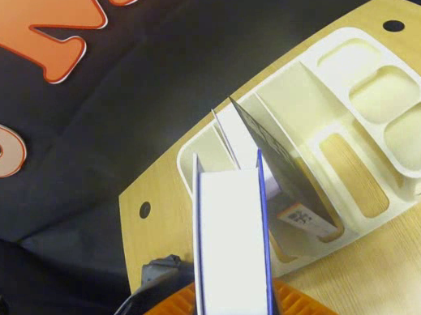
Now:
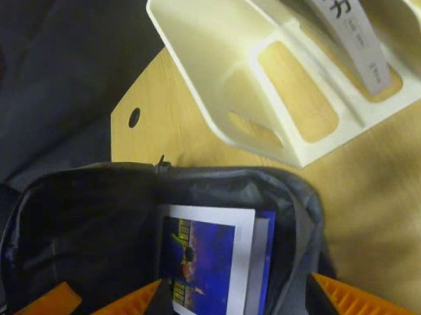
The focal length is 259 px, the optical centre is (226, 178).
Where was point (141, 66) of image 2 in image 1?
[148, 163]
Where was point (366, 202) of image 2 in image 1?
[313, 300]
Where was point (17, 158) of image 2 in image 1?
[29, 224]
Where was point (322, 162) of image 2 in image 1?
[289, 275]
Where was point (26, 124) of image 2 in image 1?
[43, 200]
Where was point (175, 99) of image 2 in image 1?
[183, 205]
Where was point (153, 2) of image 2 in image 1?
[182, 155]
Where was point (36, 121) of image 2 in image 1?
[53, 198]
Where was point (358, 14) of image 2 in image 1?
[315, 222]
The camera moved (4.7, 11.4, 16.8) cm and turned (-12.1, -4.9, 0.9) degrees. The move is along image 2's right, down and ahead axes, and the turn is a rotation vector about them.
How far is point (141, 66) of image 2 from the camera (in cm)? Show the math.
Same point in image 1: (148, 163)
Lens distortion: too large to triangulate
Estimated depth ≈ 58.3 cm
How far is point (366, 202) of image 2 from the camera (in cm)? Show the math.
Same point in image 1: (313, 300)
Lens distortion: too large to triangulate
Estimated depth ≈ 20.7 cm
